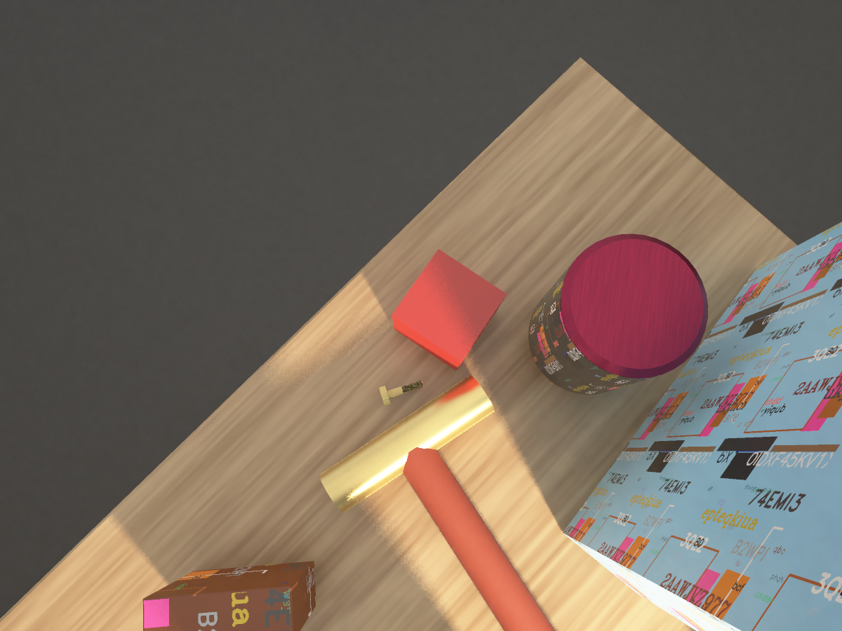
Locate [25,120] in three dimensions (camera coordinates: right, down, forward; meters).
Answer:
(-0.828, -0.409, 1.473)

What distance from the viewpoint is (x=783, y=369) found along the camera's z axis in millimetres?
303

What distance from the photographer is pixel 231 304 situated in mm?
1403

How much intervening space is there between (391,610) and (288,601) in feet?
0.32

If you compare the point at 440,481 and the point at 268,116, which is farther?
the point at 268,116

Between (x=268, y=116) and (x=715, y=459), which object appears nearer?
(x=715, y=459)

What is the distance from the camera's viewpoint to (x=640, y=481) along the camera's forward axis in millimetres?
369

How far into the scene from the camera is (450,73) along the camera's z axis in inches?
59.21

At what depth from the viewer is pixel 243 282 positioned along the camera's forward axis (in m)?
1.41

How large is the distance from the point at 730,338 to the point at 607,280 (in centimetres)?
10.6

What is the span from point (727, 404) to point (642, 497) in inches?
2.43

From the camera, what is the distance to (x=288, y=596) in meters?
0.35

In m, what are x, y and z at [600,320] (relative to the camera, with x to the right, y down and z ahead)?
(0.088, 0.002, 0.347)

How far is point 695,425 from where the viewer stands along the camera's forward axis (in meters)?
0.35

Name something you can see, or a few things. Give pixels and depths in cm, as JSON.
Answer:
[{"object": "can", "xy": [619, 315], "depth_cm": 34.7}, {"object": "cube", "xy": [447, 309], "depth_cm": 41.0}]

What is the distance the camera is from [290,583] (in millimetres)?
355

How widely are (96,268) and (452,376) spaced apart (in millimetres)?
1183

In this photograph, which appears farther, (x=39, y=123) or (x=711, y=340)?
(x=39, y=123)
